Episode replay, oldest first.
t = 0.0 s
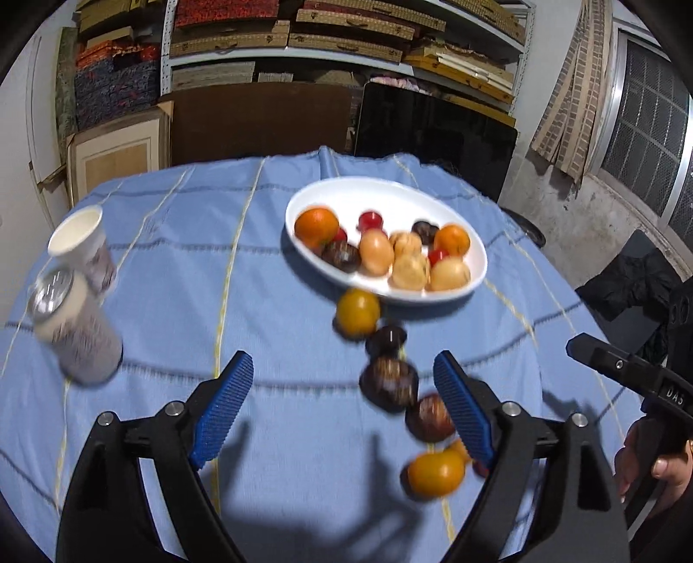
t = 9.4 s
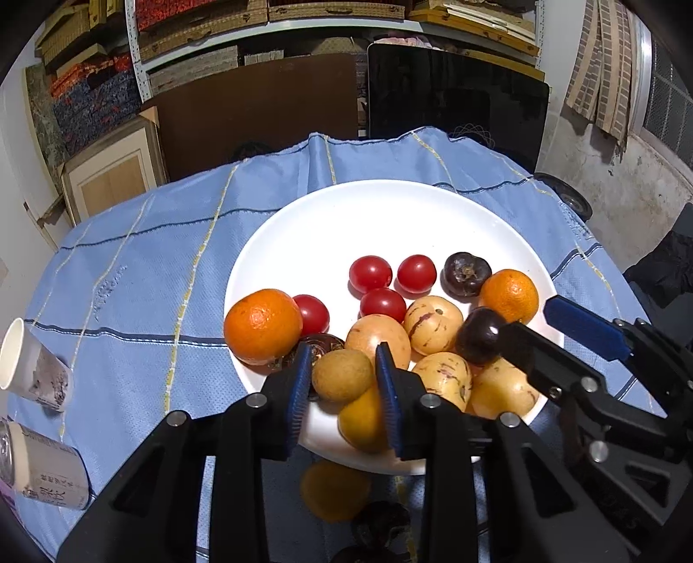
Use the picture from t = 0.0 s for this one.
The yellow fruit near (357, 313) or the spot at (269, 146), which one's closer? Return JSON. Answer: {"answer": "yellow fruit near (357, 313)"}
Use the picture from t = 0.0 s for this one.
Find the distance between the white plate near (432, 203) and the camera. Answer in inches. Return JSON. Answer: {"answer_in": 15.5}
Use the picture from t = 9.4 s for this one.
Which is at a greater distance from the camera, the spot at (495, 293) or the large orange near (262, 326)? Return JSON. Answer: {"answer": "spot at (495, 293)"}
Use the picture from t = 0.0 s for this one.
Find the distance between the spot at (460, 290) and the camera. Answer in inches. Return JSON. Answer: {"answer_in": 9.6}
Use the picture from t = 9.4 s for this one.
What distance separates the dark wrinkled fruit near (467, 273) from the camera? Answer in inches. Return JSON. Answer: {"answer_in": 7.5}
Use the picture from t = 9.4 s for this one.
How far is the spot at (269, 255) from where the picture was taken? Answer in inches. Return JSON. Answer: {"answer_in": 8.3}
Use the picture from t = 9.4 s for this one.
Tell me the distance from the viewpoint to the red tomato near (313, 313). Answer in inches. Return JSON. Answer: {"answer_in": 6.7}
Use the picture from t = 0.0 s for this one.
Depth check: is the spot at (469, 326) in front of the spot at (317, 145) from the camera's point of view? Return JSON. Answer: {"answer": true}
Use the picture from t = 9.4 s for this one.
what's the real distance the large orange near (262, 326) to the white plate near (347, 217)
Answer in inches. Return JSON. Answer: {"answer_in": 6.1}
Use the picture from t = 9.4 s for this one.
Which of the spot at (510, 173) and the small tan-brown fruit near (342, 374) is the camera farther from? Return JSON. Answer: {"answer": "spot at (510, 173)"}
